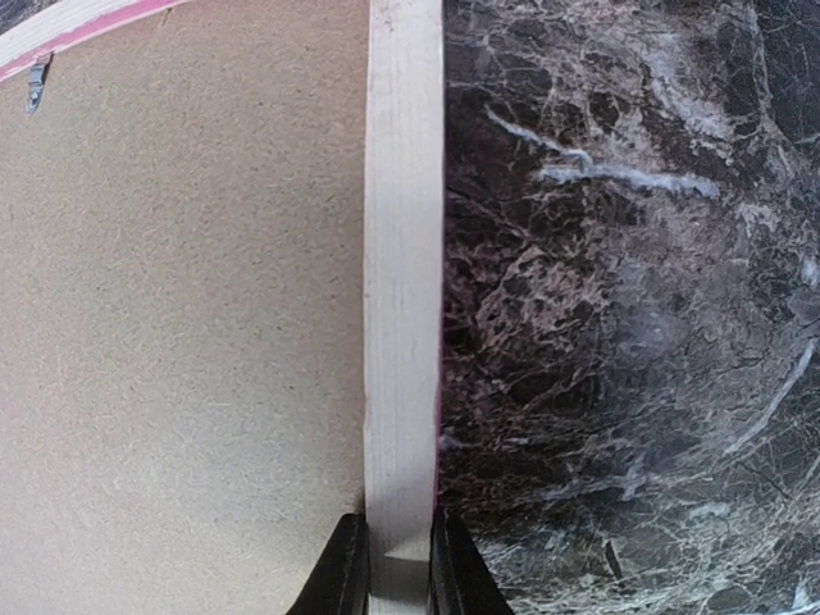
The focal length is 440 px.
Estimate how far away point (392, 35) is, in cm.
8.9
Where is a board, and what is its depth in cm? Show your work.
Pixel: (405, 69)
Opposite edges: (364, 305), (439, 306)
Apparent size = sqrt((439 - 364)**2 + (306 - 305)**2) = 75 px
Real size ~ 1.6 cm
Distance from the camera = focal length * real size / apparent size = 440 * 1.6 / 75 = 9.4 cm
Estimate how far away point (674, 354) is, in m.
0.092
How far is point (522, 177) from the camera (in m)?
0.092
